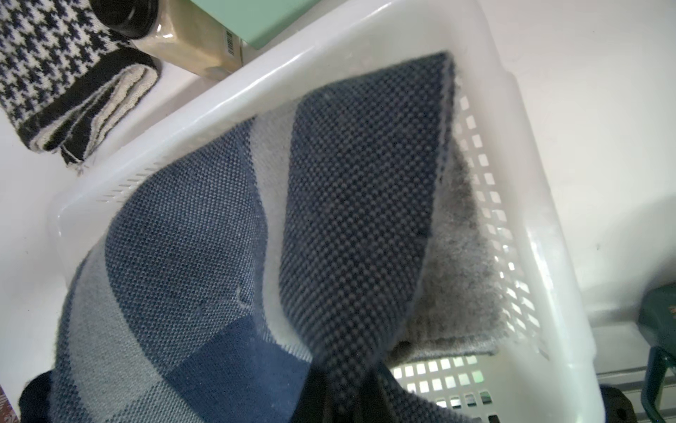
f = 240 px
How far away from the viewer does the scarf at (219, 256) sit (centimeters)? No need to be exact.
13 centimeters

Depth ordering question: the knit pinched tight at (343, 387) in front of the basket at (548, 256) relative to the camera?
yes

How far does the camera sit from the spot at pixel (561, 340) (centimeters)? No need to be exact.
12 centimeters

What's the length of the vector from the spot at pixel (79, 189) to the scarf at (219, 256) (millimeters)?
162 millimeters

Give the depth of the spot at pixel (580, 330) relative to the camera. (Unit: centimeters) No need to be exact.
12 centimeters

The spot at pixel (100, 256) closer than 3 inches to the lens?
no

